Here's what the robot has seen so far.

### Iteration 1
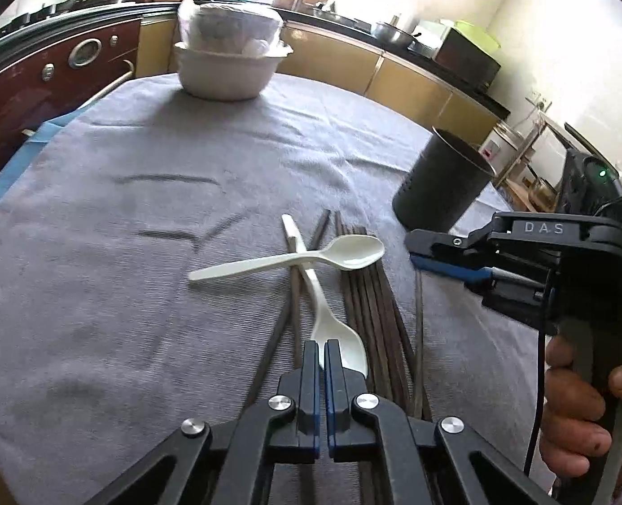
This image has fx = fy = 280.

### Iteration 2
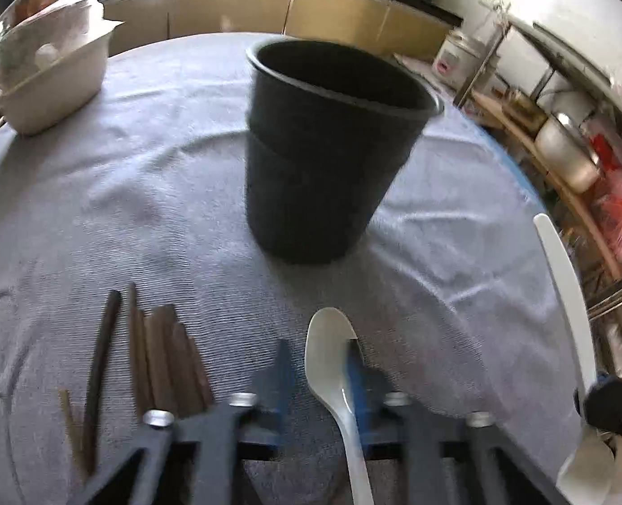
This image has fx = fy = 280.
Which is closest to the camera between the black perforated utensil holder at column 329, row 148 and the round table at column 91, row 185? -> black perforated utensil holder
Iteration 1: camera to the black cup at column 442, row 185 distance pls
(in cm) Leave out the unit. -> 23.4
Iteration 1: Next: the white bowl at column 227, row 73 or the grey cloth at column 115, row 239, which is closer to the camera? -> grey cloth
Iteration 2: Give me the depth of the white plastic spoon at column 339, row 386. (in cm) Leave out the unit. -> 11.3
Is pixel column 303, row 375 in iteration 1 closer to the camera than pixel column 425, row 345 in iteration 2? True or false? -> true
